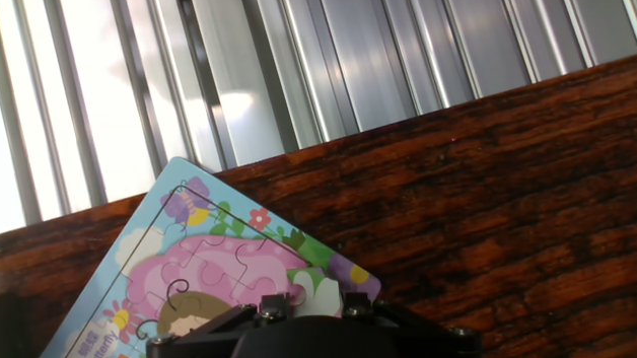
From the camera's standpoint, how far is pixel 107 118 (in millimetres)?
285

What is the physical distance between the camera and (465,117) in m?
0.288

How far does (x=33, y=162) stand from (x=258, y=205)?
0.457 ft

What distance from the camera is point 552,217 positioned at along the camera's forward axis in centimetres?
28.4

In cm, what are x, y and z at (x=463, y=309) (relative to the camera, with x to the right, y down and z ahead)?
(8.7, 7.9, 27.8)

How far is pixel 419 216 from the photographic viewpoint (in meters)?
0.282

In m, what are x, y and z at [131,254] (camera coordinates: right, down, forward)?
(-0.110, 0.044, 0.271)

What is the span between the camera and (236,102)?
28.8 centimetres

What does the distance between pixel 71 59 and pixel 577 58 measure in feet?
1.056

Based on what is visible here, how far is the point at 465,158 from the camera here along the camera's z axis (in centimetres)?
28.5

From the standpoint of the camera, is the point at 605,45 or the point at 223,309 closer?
the point at 223,309

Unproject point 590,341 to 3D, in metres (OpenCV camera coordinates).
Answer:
(0.165, 0.098, 0.278)

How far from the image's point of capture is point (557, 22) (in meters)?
0.297

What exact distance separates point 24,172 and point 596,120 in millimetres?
357

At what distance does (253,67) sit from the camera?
0.290 meters

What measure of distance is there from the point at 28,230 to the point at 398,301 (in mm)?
225

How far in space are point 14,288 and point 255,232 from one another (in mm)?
144

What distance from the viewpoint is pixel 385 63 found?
292 millimetres

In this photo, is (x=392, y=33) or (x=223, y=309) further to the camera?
(x=392, y=33)

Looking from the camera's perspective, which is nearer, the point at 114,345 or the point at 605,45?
the point at 114,345

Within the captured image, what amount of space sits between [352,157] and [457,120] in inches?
2.79
